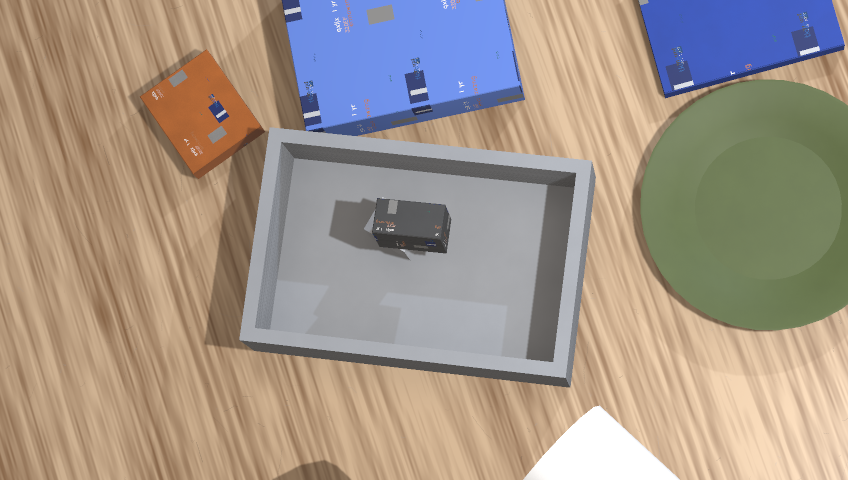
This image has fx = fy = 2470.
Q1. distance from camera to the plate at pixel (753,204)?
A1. 2.29 meters

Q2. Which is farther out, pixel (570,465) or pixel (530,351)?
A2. pixel (530,351)

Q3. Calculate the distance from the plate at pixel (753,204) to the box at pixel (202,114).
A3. 0.53 meters

